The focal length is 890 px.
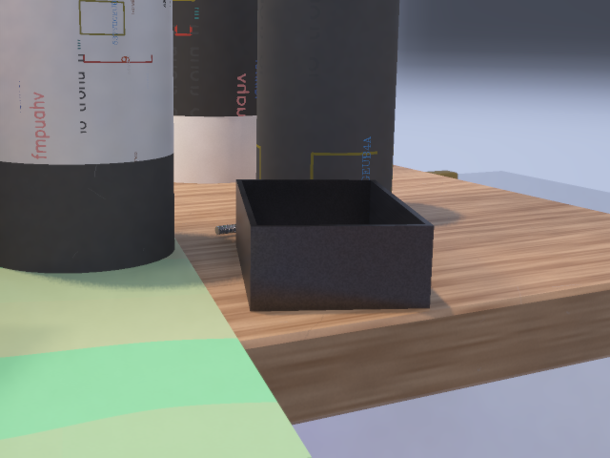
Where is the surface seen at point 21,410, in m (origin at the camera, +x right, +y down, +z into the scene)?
(-0.066, 0.042, 0.206)

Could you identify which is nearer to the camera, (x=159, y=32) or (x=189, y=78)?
(x=159, y=32)

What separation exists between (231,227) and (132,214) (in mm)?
69

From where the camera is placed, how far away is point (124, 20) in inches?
12.46

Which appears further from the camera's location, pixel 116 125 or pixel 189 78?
pixel 189 78

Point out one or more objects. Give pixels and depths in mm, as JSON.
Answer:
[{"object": "tray", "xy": [331, 252], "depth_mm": 285}]

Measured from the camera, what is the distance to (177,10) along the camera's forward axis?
517 millimetres

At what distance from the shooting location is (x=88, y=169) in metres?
0.32

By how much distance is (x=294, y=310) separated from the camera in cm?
28.8

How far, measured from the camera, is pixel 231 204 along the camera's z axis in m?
0.47

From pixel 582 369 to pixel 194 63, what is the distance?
2282mm

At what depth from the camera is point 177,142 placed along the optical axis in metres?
0.53

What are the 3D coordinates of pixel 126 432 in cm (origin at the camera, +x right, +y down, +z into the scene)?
(-3.9, 4.5, 19.6)

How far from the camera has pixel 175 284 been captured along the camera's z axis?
1.030 ft

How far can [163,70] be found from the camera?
0.34m

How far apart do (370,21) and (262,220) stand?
10.4cm

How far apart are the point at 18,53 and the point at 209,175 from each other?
0.23 m

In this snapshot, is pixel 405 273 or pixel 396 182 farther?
pixel 396 182
